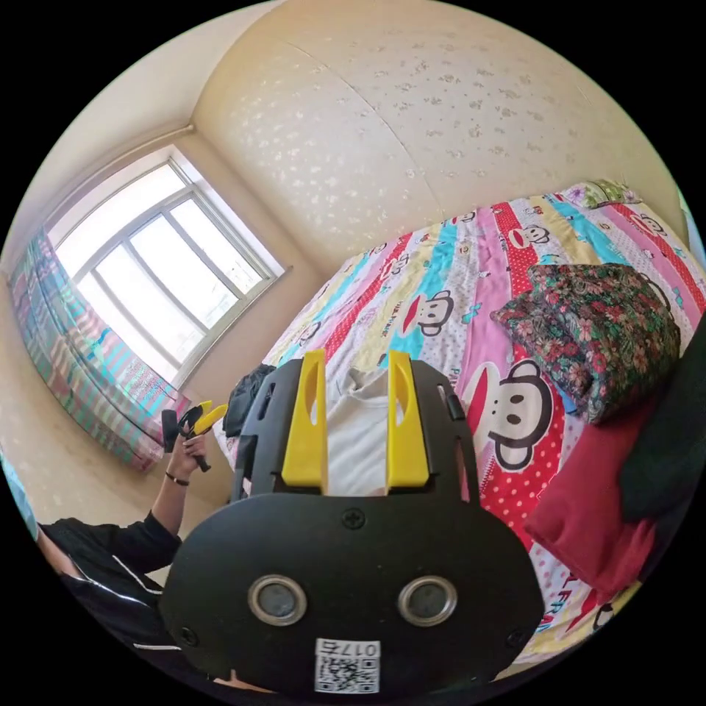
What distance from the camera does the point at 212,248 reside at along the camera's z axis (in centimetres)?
156.6

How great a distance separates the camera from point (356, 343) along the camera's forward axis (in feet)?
2.394

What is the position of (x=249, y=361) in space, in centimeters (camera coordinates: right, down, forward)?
(-86.5, 0.5, 160.6)

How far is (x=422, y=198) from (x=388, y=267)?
60.1 cm

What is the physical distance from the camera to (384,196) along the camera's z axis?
1175mm

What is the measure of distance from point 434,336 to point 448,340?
42 millimetres

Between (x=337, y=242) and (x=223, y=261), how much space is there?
3.731 ft

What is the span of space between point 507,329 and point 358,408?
0.380 meters

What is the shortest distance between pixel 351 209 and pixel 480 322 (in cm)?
147.0

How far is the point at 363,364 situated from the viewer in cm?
62.8

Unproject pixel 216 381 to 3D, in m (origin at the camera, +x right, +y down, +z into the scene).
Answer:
(-1.082, 0.163, 1.425)

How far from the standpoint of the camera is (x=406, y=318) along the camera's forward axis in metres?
0.649

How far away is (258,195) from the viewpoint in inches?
61.52

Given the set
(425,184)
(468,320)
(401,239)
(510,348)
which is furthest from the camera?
(401,239)

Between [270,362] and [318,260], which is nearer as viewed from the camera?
[270,362]

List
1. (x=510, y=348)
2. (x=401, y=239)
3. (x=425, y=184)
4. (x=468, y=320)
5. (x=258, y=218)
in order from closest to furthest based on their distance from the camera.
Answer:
(x=510, y=348)
(x=468, y=320)
(x=425, y=184)
(x=401, y=239)
(x=258, y=218)

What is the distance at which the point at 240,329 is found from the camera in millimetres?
1579

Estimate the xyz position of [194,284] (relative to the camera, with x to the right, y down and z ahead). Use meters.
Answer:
(-1.432, -0.687, 1.464)

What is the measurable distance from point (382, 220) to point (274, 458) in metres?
1.714

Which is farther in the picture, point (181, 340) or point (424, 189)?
point (181, 340)

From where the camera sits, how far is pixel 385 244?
4.772 feet

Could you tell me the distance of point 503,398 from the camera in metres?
0.311

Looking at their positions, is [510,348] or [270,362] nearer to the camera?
[510,348]
